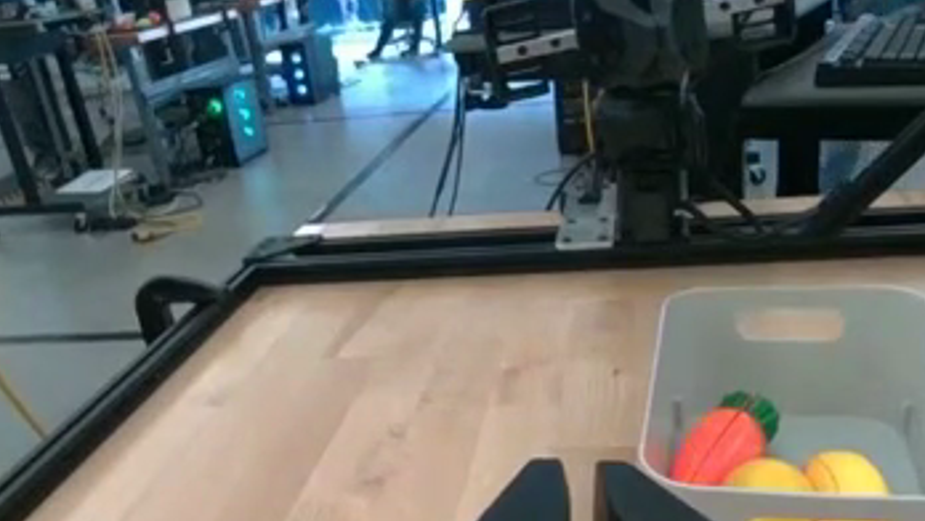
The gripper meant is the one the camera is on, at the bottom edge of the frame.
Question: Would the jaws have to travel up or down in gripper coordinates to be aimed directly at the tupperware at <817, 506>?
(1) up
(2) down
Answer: 2

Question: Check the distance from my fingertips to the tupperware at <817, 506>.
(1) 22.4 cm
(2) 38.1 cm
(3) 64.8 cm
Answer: 1

